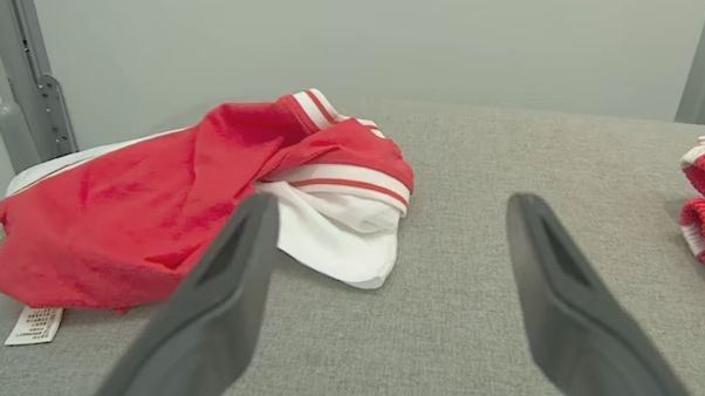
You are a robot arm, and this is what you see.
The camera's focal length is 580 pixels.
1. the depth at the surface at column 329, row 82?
33.5 in
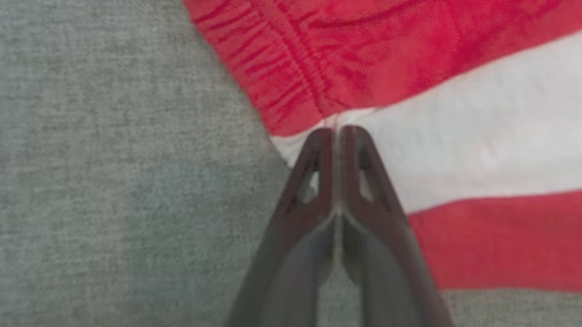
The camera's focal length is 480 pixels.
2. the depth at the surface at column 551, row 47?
4.3 in
